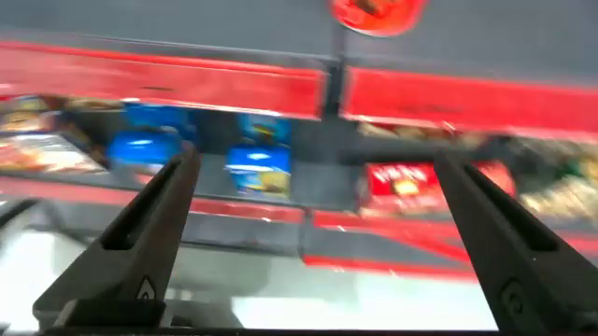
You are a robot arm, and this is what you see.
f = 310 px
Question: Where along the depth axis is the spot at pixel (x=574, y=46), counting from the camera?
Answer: 9 inches

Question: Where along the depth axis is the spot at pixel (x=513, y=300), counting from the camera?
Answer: 3 inches

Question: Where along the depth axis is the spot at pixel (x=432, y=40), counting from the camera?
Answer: 9 inches

